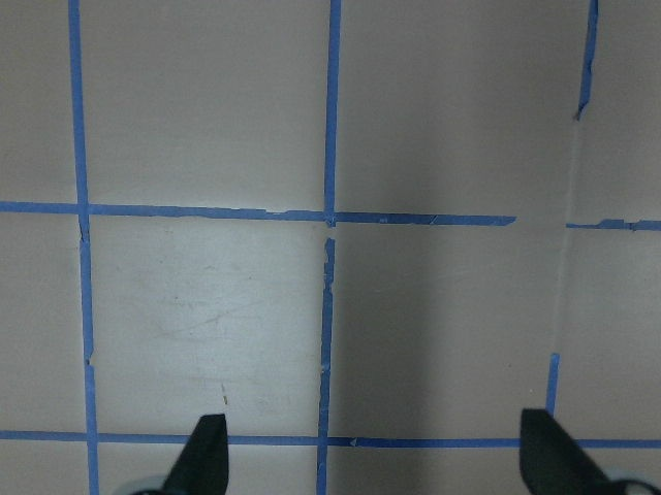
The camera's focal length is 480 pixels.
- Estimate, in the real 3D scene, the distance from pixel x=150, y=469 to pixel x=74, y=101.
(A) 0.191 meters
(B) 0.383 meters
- B
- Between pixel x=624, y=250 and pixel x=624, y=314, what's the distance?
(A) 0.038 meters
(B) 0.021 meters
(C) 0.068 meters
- C
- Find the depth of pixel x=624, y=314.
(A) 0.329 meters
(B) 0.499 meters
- B
